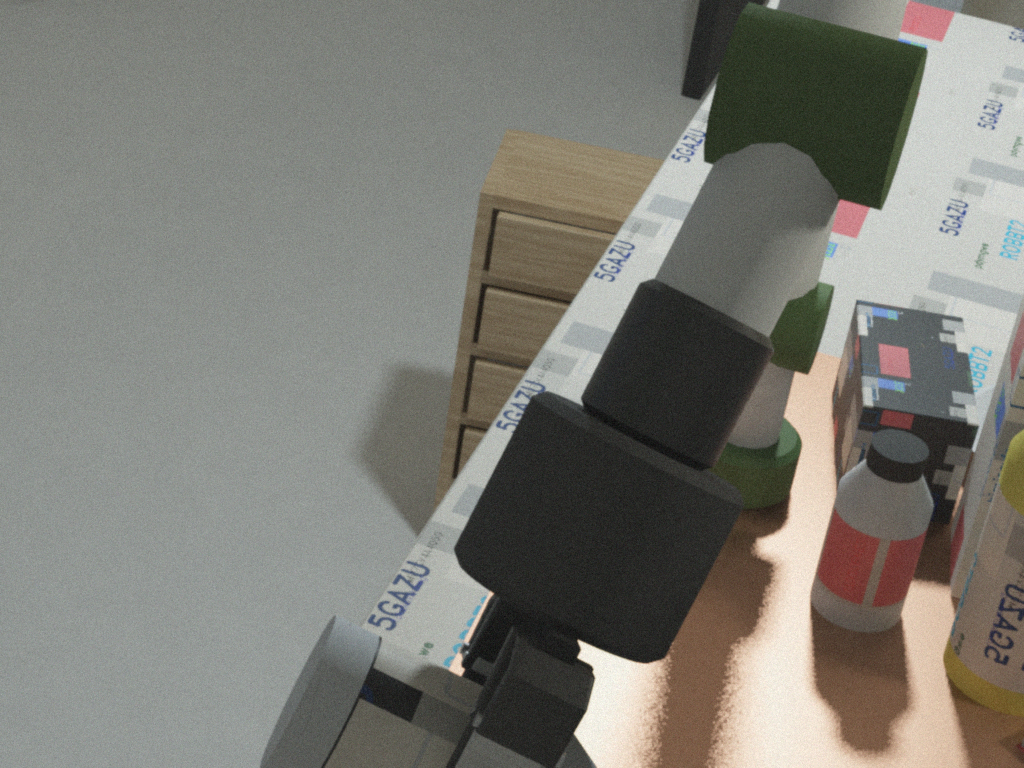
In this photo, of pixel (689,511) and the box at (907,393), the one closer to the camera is pixel (689,511).
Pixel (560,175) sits 2.36 m from the camera.
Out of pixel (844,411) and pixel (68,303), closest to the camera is pixel (844,411).
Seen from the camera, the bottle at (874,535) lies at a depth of 1.11 m.
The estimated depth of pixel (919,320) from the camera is 1.29 m.
